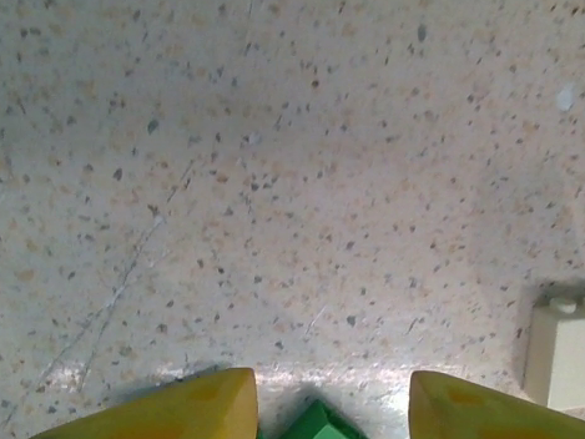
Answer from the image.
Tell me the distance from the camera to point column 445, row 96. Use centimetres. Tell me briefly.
Roughly 16.9 cm.
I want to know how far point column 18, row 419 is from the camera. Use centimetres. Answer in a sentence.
The depth is 16.6 cm.
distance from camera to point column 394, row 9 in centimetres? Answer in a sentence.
Point column 394, row 9 sits about 16.1 cm away.
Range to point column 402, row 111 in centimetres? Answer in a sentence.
Its depth is about 16.8 cm.
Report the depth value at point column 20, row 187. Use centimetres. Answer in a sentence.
The depth is 15.3 cm.
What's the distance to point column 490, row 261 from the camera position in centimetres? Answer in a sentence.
It's about 18.5 cm away.
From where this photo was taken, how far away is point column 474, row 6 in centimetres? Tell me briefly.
Somewhere near 16.5 cm.
